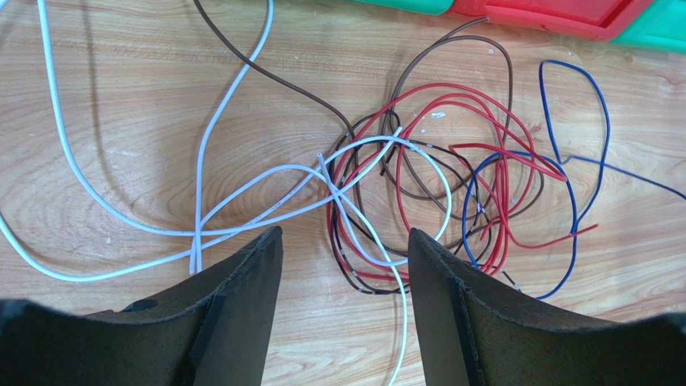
Find the distance between the surface at [627, 100] and the camera. Roughly is fine. Reply in plain English.
Answer:
I'd estimate 272 mm.
Which is further into the scene, the surface at [668, 12] or the surface at [233, 308]? Reply in plain English.
Answer:
The surface at [668, 12] lies farther out.
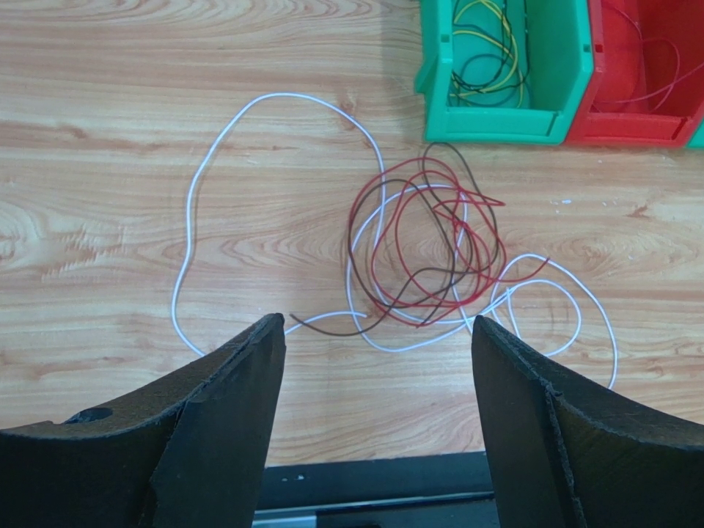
Find the distance between the surface at [491, 72] and the camera. Roughly is fine. Reply in plain English.
Answer:
I'd estimate 423 mm.
